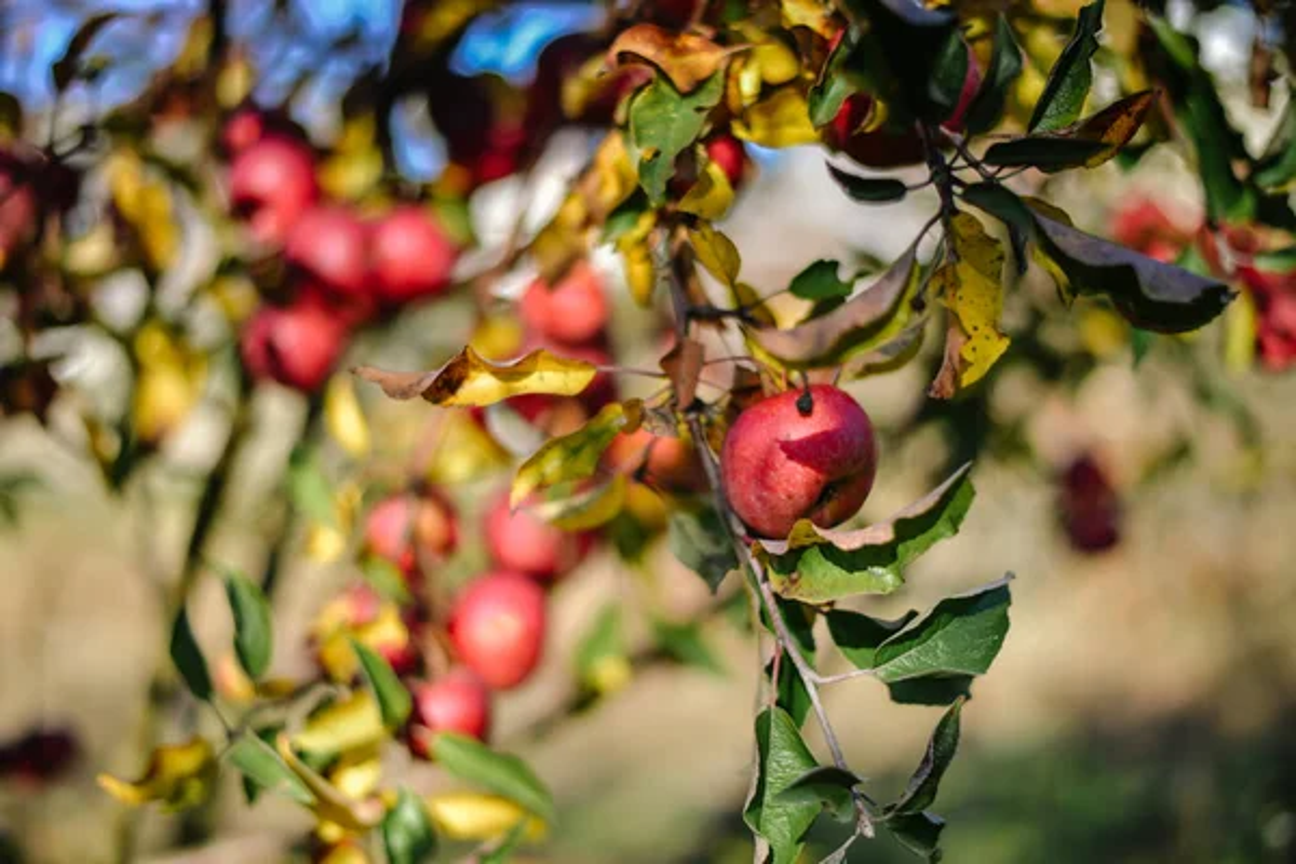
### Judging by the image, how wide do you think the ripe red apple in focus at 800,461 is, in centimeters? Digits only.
6.5

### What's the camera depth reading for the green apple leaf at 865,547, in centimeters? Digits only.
73.2

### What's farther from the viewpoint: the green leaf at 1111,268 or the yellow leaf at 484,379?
yellow leaf

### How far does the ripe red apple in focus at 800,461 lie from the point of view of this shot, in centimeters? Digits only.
75.3

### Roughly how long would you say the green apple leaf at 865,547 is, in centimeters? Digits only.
8.1

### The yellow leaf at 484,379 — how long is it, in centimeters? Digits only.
9.7

